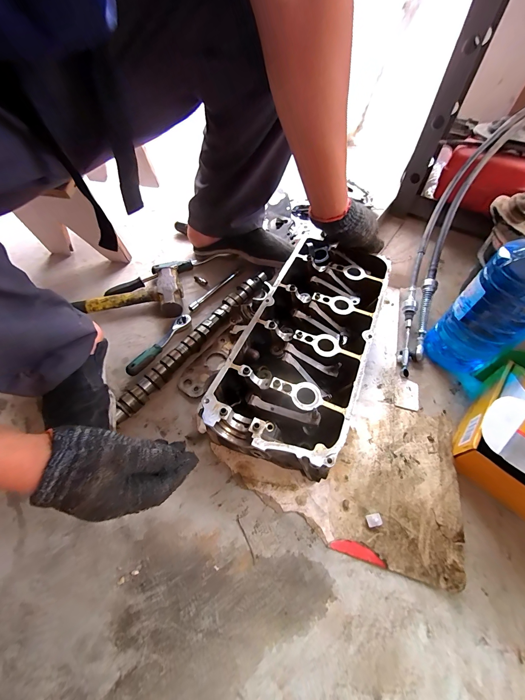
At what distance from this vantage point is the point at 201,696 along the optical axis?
0.284 m

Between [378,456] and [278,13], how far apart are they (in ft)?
1.731

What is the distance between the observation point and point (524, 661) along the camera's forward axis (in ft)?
1.002

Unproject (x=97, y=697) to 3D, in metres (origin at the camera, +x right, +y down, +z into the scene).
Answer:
(-0.166, 0.350, 0.282)

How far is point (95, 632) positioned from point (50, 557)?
0.100 metres

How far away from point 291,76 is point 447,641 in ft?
2.116

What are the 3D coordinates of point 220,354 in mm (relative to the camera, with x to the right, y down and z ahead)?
(-76, 8, 512)

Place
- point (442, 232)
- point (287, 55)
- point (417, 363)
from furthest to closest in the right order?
point (442, 232) > point (417, 363) > point (287, 55)

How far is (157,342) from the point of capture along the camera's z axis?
1.718ft

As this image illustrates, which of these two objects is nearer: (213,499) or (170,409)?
(213,499)

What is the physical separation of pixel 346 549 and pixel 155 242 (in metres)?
0.801

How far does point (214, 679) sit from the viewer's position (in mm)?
291

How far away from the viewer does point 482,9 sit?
50.2cm

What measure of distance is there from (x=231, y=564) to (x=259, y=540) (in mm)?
43

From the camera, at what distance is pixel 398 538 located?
0.363 metres

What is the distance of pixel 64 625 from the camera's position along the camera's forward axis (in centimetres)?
31.3

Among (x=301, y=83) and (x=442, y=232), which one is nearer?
(x=301, y=83)

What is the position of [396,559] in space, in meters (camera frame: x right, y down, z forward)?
(0.166, 0.261, 0.349)

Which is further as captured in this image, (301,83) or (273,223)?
(273,223)

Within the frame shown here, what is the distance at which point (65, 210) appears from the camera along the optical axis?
564 millimetres

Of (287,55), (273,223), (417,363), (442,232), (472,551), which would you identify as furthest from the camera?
(273,223)

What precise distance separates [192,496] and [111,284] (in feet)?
1.631

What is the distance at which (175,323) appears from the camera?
21.16 inches
